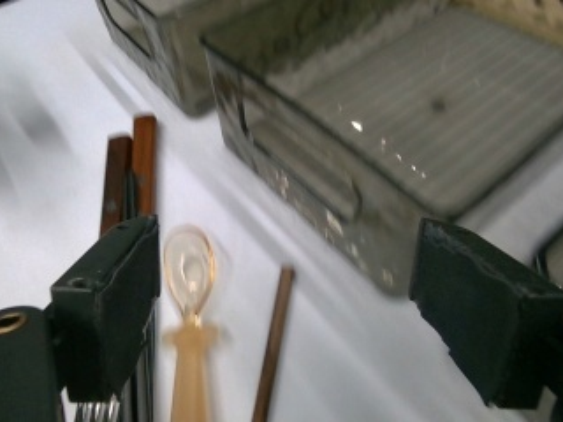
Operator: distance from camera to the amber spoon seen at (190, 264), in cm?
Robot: It's 20.4 centimeters away.
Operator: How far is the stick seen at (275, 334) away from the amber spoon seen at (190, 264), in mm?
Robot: That's roughly 59 millimeters.
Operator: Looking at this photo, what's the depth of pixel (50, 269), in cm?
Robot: Approximately 20.7 centimeters.
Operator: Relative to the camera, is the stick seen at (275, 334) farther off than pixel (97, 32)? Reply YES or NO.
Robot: NO
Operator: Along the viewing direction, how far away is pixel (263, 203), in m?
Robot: I'd say 0.228 meters.
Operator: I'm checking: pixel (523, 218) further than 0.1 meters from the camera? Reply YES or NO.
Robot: YES
